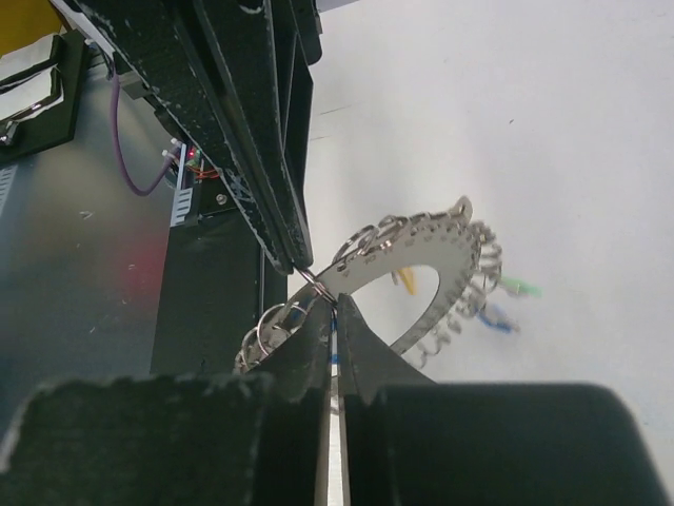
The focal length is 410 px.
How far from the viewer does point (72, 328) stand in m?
0.515

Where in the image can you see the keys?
[405, 279]

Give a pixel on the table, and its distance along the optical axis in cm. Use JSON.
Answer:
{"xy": [548, 127], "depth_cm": 44.4}

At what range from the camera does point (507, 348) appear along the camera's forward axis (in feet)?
1.202

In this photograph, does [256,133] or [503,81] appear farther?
[503,81]

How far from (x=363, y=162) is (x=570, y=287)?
259 millimetres

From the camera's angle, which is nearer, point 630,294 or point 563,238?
point 630,294

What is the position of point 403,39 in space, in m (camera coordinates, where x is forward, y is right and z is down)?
(0.558, 0.090, -0.299)

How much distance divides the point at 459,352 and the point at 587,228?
17.1 centimetres

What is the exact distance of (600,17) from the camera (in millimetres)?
482

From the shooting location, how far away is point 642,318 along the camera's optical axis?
0.346 m

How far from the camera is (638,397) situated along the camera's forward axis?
32.4cm

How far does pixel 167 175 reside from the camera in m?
0.582

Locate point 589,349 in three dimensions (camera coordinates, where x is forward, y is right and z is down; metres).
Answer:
(0.348, 0.214, 0.077)

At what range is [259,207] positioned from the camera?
0.403 feet

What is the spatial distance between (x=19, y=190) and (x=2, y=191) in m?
0.040

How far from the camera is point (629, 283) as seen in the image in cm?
35.9

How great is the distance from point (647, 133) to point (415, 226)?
1.273 feet
